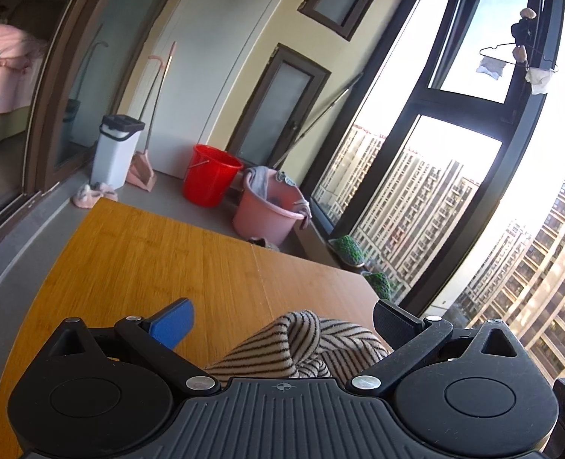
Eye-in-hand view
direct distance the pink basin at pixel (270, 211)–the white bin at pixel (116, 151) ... 0.89m.
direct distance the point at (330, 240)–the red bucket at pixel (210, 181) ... 0.79m.
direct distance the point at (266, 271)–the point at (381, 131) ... 1.50m.
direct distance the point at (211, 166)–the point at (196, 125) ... 0.40m.
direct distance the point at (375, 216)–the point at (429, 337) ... 1.43m.
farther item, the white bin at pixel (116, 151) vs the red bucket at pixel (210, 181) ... The red bucket.
